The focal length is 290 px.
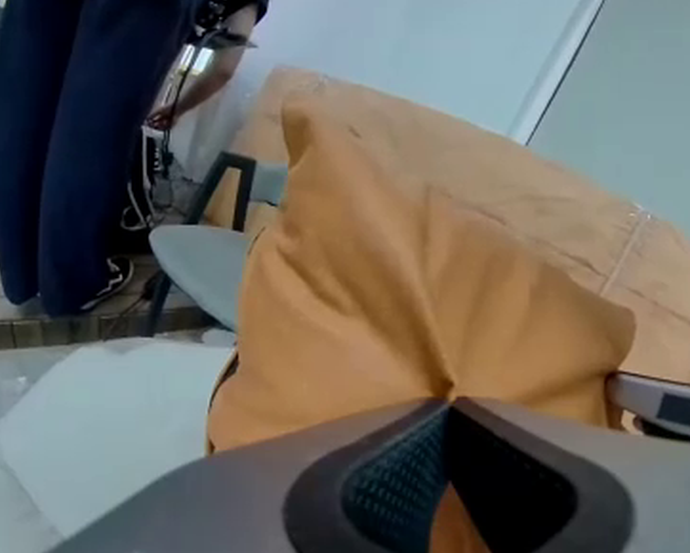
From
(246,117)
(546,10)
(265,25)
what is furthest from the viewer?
(265,25)

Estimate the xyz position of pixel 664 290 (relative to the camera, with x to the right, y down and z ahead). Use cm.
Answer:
(74.6, 5.5, 41.2)

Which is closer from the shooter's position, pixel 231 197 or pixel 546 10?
pixel 546 10

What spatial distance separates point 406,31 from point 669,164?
1100mm

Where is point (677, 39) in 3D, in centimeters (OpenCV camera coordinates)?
(111.2, -88.5, 36.1)

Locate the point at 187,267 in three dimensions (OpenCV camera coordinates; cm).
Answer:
(-30.6, -1.3, 56.7)

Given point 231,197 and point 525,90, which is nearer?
point 525,90

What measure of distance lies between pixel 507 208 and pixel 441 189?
20.5cm

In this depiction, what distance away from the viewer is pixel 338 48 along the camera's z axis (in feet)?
3.622

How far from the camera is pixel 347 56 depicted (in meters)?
1.066

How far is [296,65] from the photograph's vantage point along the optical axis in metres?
1.256

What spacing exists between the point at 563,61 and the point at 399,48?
2.047ft

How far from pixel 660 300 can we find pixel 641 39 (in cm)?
99.7

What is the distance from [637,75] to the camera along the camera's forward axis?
1.642 ft

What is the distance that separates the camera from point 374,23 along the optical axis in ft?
3.255

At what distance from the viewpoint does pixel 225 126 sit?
145.4cm

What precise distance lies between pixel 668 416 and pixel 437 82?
3.445ft

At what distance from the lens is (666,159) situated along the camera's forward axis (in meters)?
0.486

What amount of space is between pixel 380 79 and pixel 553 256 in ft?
2.957

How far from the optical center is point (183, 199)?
53.20 inches

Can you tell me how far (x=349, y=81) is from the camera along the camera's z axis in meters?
1.048

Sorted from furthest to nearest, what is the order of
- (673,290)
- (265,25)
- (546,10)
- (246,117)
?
(265,25)
(246,117)
(546,10)
(673,290)

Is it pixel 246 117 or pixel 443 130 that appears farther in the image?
pixel 246 117
